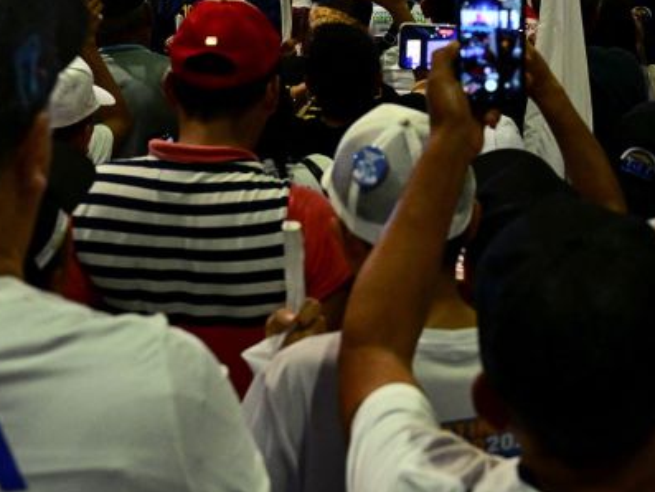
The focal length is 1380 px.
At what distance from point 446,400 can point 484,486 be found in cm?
49

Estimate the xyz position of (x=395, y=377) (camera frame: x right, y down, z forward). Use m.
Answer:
(0.07, 0.14, 1.46)

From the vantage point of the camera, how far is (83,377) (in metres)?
1.28

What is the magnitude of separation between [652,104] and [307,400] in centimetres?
162

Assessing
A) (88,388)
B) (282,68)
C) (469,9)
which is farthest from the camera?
(282,68)

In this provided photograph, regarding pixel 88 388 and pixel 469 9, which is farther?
pixel 469 9

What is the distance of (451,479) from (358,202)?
0.63m

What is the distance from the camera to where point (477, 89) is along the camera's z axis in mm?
1725

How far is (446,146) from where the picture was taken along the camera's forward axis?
156cm

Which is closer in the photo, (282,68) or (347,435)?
(347,435)

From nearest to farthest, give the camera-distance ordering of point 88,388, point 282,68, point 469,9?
point 88,388 → point 469,9 → point 282,68

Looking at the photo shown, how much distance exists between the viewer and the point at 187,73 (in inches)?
103

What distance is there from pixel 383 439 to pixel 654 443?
0.27 meters

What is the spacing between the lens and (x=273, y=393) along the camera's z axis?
70.8 inches

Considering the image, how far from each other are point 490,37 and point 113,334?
0.76 metres

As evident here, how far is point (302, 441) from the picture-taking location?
1.80 metres

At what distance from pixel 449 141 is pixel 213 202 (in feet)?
3.33

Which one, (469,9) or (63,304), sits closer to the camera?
(63,304)

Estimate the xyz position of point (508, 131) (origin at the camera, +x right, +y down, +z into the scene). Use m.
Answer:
(0.41, -0.26, 3.05)

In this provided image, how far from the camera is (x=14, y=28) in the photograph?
1303 millimetres

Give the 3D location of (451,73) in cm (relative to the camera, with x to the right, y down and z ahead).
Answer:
(15, -21, 166)

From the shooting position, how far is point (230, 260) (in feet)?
8.21

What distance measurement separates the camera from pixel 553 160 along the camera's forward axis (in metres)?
3.15
